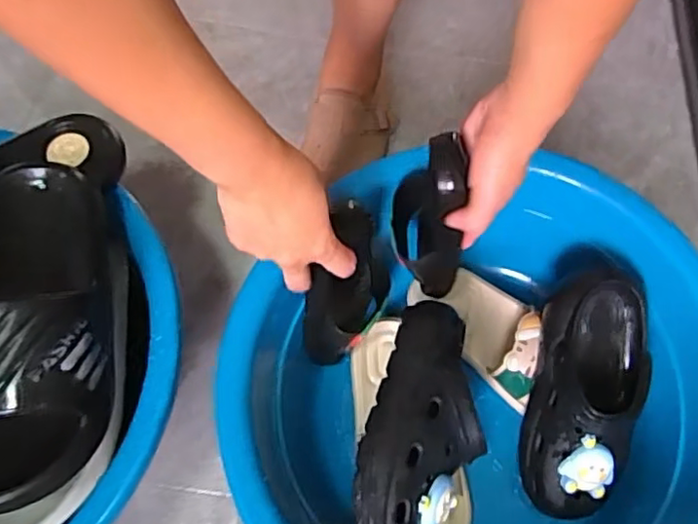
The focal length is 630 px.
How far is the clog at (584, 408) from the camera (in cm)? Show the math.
Opposite edges: (611, 265), (563, 519)
Actual span ≈ 25.2 cm
Apparent span = √((611 − 563)² + (519 − 265)²) = 258 px
Distance from the camera = focal length × actual span ÷ apparent span = 630 × 25.2 ÷ 258 = 61.5 cm
